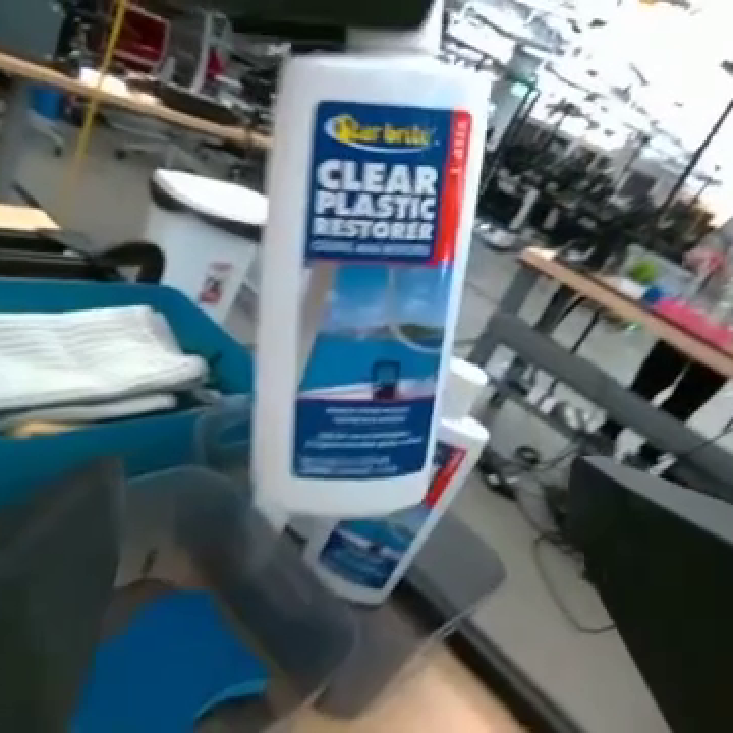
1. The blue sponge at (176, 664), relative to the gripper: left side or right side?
Left
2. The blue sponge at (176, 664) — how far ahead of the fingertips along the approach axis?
About 16.6 centimetres
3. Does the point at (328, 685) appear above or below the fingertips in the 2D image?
Below
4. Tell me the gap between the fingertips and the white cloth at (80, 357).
About 41.2 centimetres
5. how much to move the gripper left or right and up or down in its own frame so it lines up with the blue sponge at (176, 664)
Left by 7.2 centimetres; down by 20.4 centimetres
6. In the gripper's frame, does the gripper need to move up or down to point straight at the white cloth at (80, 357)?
Down
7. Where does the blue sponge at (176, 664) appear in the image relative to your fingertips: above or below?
Below
